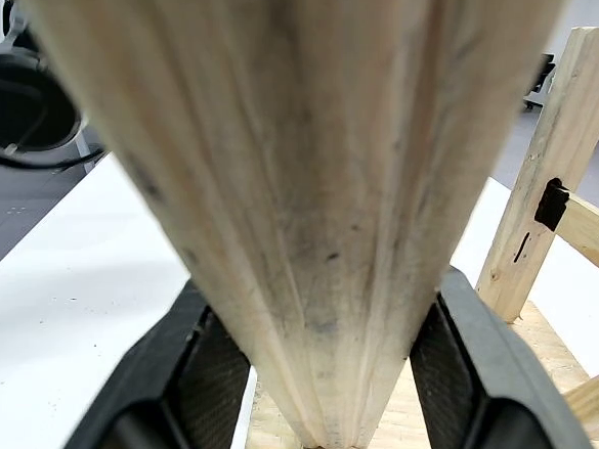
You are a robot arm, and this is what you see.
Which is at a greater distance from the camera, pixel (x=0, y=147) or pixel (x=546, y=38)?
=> pixel (x=0, y=147)
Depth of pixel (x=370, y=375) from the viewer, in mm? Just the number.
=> 77
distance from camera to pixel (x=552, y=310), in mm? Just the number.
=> 298
